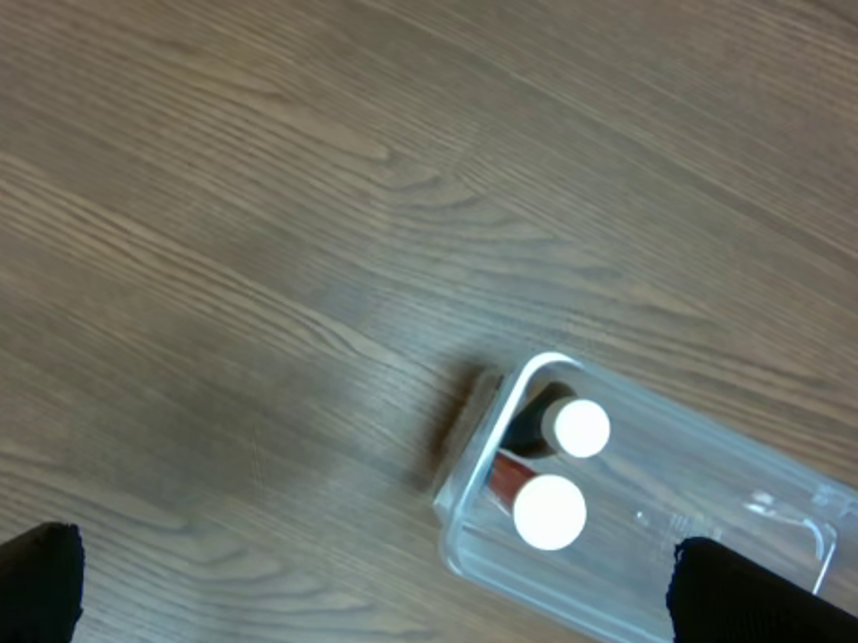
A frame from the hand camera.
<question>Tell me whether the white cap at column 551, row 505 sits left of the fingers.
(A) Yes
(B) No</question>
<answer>(B) No</answer>
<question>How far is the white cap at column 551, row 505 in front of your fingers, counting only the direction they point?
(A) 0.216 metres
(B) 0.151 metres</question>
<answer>(B) 0.151 metres</answer>
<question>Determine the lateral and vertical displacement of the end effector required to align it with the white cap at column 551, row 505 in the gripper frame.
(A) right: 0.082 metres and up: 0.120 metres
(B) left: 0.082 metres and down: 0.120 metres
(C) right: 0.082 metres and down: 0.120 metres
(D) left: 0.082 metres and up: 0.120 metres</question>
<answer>(C) right: 0.082 metres and down: 0.120 metres</answer>
